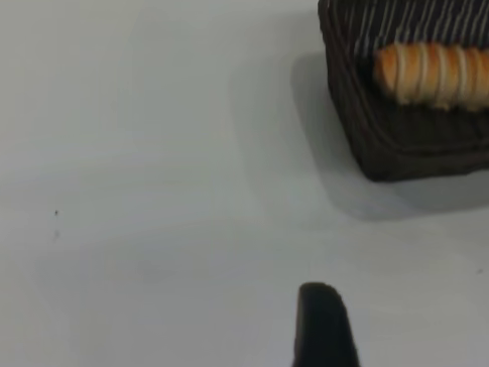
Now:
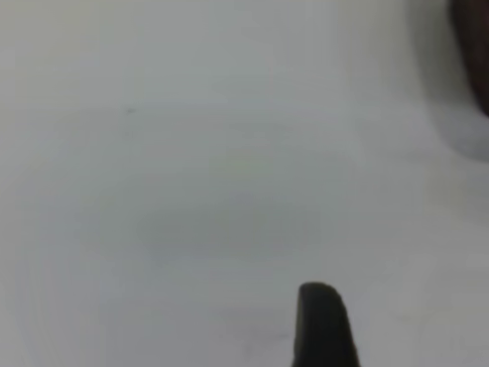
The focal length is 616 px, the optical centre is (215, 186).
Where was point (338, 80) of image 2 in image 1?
[240, 159]
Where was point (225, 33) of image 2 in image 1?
[136, 125]
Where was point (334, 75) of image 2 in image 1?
[236, 155]
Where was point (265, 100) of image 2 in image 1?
[178, 184]
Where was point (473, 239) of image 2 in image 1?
[369, 292]
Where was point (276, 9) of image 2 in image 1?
[180, 99]
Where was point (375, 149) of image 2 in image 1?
[278, 220]
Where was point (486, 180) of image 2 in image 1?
[374, 238]
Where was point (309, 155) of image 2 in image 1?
[221, 231]
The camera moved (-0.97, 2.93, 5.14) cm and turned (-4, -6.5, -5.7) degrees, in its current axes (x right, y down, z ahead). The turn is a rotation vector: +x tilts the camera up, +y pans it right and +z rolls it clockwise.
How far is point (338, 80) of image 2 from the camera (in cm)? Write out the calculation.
Same point in image 1: (240, 159)
Lens distortion: small
Corrected for the turn = (240, 159) rotated by (4, 6.5, 5.7) degrees = (316, 121)
Parallax in y = 121 − 80 = 41 px
Pixels from centre = 121 − 186 = -65 px
Depth = (focal length × move down − pixels from centre × move ahead) / parallax = (616 × 2.93 − (-65) × 5.14) / 41 = (1804.88 − (-334.1)) / 41 = 2138.98 / 41 = 52.2 cm
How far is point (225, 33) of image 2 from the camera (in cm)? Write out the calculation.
Same point in image 1: (136, 125)
Lens distortion: small
Corrected for the turn = (136, 125) rotated by (4, 6.5, 5.7) degrees = (214, 78)
Parallax in y = 78 − 33 = 45 px
Pixels from centre = 78 − 186 = -108 px
Depth = (focal length × move down − pixels from centre × move ahead) / parallax = (616 × 2.93 − (-108) × 5.14) / 45 = (1804.88 − (-555.12)) / 45 = 2360 / 45 = 52.4 cm
